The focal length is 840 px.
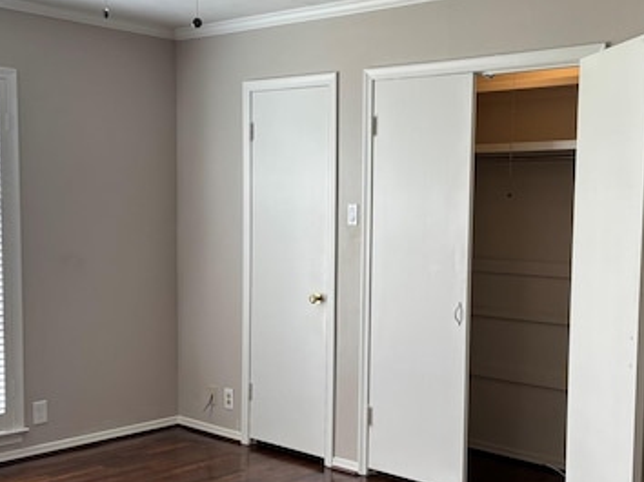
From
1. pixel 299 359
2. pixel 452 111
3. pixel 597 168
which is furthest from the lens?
pixel 299 359

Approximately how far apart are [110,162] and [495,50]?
247 centimetres

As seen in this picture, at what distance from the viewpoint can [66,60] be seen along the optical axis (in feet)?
16.4

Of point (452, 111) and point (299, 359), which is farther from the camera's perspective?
point (299, 359)

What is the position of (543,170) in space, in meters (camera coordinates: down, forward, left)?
(-0.41, 4.75, -1.27)

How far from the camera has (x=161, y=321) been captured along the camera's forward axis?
5.51m

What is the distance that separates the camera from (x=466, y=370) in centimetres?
408

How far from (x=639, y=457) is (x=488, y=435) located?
200 cm

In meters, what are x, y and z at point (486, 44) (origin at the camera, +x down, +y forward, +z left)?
(-0.93, 3.97, -0.78)

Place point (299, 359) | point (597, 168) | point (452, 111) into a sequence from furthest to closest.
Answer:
1. point (299, 359)
2. point (452, 111)
3. point (597, 168)

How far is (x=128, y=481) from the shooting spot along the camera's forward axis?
14.7ft

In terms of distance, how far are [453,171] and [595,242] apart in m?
0.95

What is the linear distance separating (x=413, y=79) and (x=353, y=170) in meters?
0.60

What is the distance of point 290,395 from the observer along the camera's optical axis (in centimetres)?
490

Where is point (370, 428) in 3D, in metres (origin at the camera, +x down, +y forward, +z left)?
(1.01, 4.49, -0.26)

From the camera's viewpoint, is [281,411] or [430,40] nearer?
[430,40]

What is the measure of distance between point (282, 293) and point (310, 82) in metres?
1.21

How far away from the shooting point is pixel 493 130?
502cm

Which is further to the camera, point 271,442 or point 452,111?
point 271,442

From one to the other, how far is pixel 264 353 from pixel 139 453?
918 millimetres

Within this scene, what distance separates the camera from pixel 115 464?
4773 mm

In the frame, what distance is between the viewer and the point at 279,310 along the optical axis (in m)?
4.96

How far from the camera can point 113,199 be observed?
523cm
